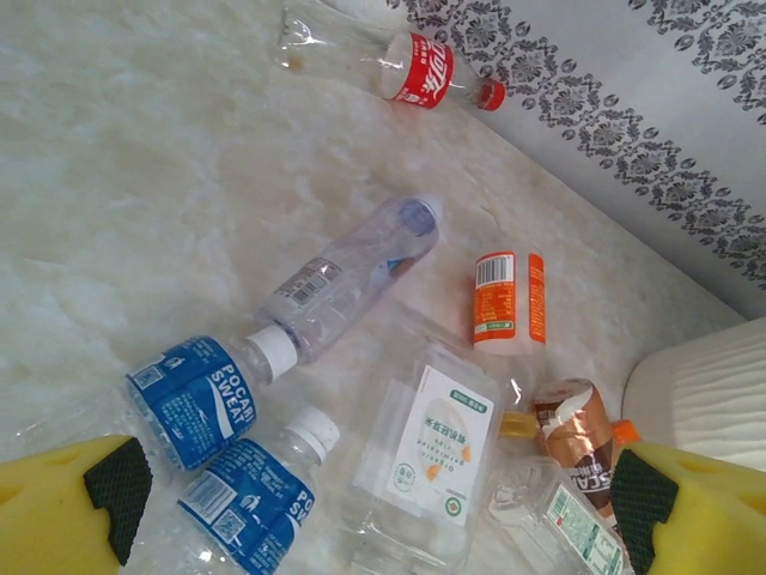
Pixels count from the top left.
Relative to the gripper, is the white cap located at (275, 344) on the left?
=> yes
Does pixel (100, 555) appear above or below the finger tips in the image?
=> below
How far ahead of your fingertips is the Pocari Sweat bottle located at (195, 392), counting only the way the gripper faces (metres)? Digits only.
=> 0.12
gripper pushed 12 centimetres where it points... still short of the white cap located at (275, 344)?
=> yes
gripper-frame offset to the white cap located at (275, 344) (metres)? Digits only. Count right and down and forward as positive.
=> (-0.06, 0.08, 0.17)
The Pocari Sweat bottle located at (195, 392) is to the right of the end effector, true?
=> no
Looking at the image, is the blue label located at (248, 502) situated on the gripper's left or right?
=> left
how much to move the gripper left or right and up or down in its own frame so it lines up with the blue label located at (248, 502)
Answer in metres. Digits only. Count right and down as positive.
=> (-0.07, 0.13)
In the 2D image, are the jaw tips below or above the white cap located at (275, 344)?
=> below
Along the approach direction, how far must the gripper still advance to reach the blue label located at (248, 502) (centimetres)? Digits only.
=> 10
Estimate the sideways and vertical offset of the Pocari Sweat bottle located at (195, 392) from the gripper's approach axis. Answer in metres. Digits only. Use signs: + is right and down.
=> (-0.09, 0.08)
